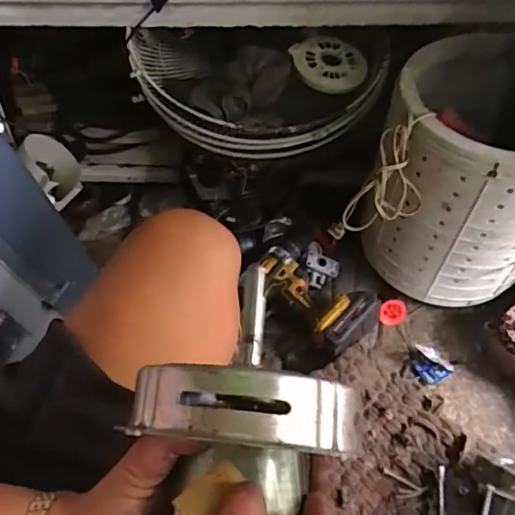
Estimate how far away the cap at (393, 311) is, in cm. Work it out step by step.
Edge pixels: (378, 313), (407, 313)
True size ≈ 4.9 cm
Apparent size = 407 - 378 = 29 px
Focal length ≈ 520 px
Distance = focal length × true size / apparent size = 520 × 4.9 / 29 = 87.9 cm
